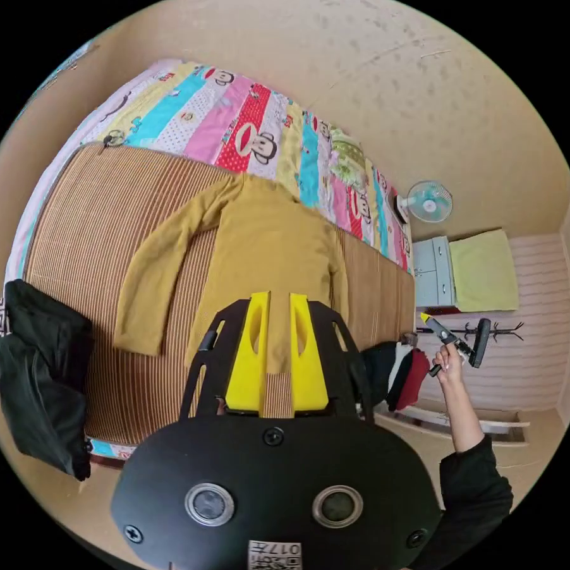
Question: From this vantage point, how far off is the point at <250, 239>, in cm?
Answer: 58.6 centimetres

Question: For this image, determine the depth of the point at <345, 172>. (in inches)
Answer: 41.2 inches

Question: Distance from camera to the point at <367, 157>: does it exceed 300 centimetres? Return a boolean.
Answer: false

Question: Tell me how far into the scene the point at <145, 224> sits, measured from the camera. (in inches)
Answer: 16.4 inches

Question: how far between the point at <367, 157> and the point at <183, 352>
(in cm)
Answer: 196.8 centimetres

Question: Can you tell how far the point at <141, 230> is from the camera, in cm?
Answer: 40.9 centimetres

